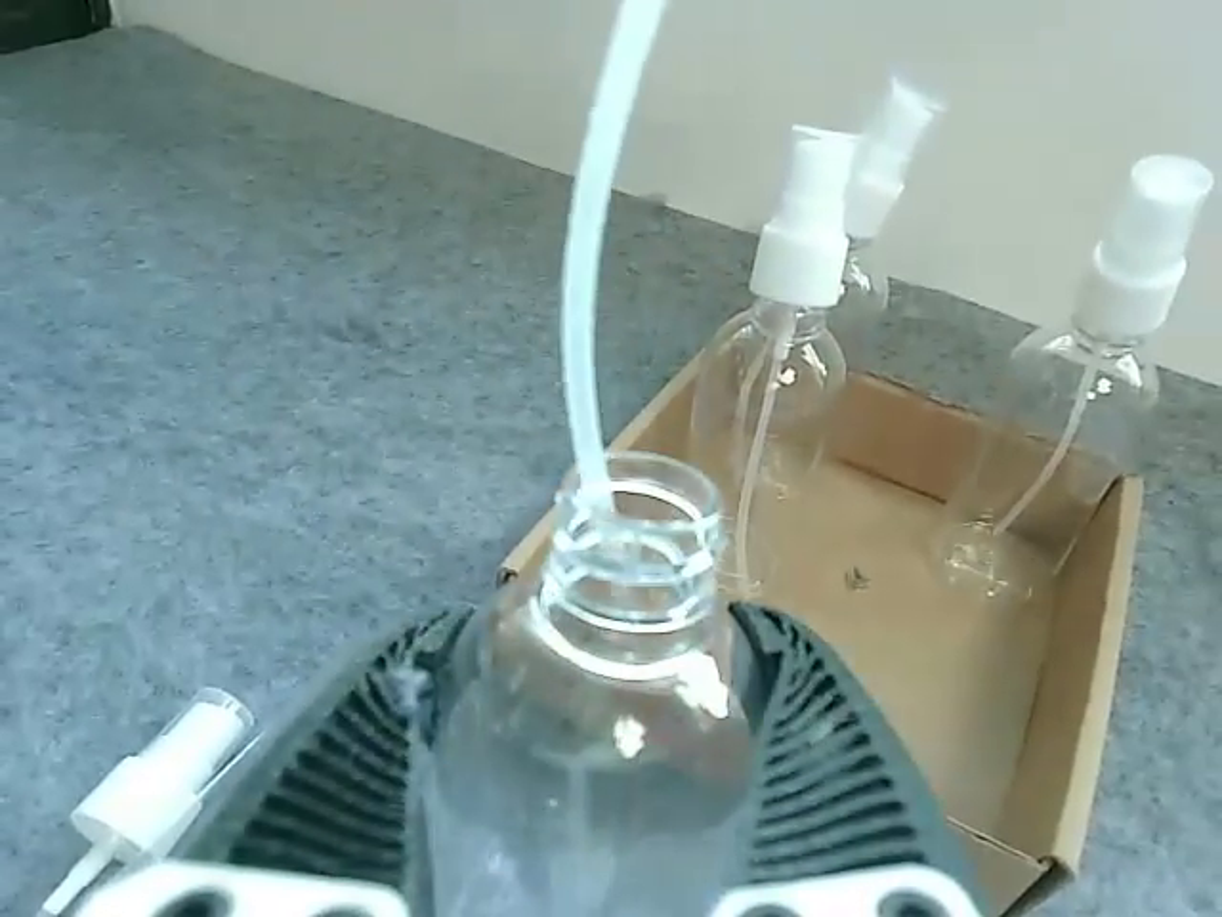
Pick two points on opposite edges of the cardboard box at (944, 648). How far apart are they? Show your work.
Real size: about 10.4 cm
Endpoints: (778, 582), (1108, 713)
Size in pixels = sqrt((1108 - 778)^2 + (713 - 582)^2) = 355 px
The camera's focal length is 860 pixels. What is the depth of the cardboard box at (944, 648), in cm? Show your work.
Depth = focal length * real size / size in pixels = 860 * 10.4 / 355 = 25.2 cm
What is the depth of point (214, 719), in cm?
22.3
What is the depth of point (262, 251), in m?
0.419
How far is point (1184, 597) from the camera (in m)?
0.304
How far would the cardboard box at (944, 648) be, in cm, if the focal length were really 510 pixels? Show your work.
Depth = focal length * real size / size in pixels = 510 * 10.4 / 355 = 14.9 cm
